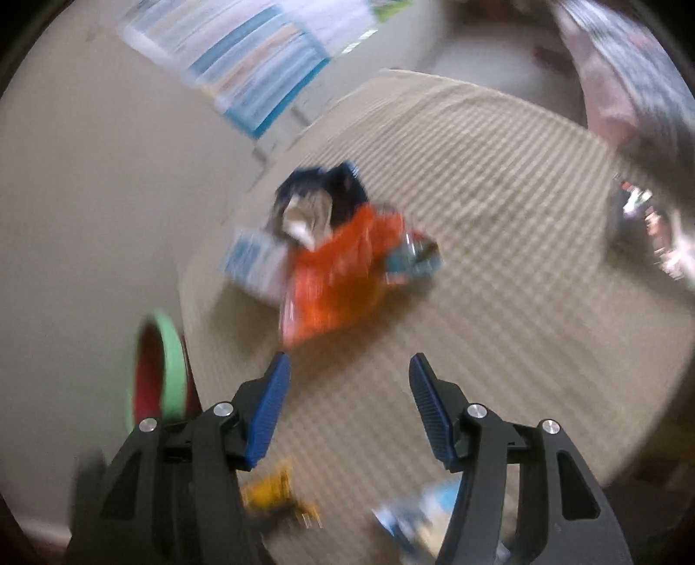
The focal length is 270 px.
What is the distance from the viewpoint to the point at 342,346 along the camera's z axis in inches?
8.49

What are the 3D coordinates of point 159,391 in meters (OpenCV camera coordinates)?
(-0.407, 0.214, 0.445)

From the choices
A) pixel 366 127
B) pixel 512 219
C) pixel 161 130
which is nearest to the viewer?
pixel 512 219

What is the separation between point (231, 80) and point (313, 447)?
29.66 inches

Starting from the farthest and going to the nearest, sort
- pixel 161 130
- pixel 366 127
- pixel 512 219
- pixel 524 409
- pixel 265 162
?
pixel 265 162
pixel 161 130
pixel 366 127
pixel 512 219
pixel 524 409

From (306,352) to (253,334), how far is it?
7.7 centimetres

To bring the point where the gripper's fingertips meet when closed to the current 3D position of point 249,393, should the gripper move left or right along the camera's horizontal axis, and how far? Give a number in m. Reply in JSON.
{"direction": "left", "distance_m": 0.036}

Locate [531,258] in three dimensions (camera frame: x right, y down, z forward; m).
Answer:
(0.134, -0.025, 0.160)

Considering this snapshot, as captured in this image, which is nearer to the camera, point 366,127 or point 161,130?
point 366,127

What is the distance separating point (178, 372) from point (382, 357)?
293 millimetres

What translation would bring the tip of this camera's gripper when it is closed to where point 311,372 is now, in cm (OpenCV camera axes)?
(-3.2, 3.2, 9.2)

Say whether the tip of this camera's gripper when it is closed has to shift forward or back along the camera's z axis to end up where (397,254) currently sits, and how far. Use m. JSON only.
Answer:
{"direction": "forward", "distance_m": 0.043}

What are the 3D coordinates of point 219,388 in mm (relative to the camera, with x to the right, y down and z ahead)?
(-150, 112, 274)

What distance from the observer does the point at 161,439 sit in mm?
57

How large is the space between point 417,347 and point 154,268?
619mm

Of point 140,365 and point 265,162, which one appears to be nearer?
point 140,365

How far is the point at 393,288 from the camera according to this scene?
210 mm

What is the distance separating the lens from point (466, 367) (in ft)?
0.534

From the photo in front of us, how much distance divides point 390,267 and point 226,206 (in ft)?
1.941

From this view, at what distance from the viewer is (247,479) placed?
21.5cm

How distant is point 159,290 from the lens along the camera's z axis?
0.544 meters

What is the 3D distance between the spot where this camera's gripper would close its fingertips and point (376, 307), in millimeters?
89

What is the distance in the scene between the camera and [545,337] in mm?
140

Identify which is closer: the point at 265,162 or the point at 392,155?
the point at 392,155

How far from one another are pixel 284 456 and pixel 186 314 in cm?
27.8

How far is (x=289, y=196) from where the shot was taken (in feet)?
0.848

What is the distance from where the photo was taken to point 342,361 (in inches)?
8.31
